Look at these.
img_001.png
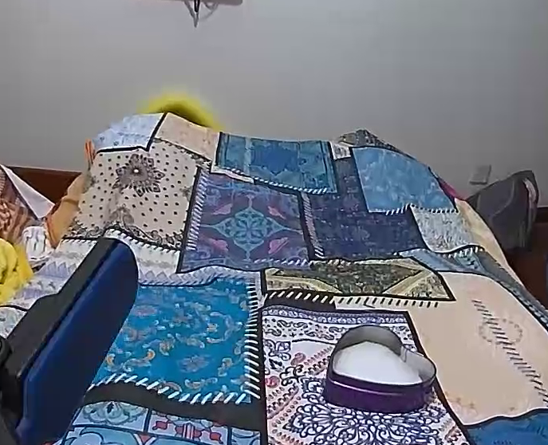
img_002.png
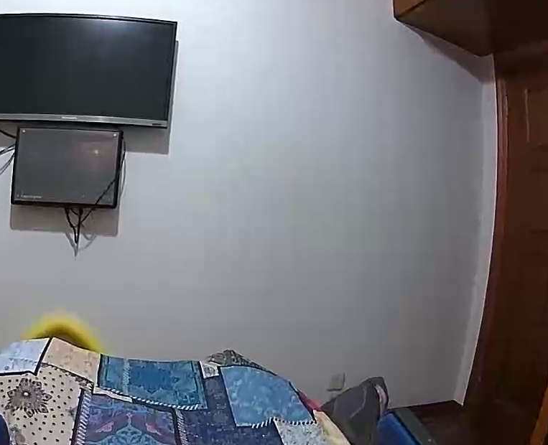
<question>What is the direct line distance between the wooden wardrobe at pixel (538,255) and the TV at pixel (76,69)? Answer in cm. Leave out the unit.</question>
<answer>213.2</answer>
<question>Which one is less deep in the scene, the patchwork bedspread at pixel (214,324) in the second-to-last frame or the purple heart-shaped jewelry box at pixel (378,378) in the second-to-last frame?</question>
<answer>purple heart-shaped jewelry box</answer>
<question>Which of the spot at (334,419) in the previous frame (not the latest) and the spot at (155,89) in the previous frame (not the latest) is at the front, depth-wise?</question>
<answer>spot at (334,419) in the previous frame (not the latest)</answer>
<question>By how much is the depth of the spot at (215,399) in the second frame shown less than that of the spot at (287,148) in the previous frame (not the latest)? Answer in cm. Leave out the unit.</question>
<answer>19.3</answer>
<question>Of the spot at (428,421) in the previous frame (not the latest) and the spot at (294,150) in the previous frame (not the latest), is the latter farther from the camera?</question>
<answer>Yep</answer>
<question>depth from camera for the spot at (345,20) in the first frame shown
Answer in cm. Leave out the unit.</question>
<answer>157.4</answer>
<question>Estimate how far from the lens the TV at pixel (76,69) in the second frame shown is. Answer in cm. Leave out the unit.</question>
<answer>143.7</answer>
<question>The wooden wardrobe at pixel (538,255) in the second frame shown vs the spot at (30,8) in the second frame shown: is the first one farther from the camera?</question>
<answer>Yep</answer>
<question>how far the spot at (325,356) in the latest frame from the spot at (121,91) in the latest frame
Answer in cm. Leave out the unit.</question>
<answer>140.3</answer>
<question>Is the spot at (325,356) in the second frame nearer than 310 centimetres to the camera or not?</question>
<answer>Yep</answer>
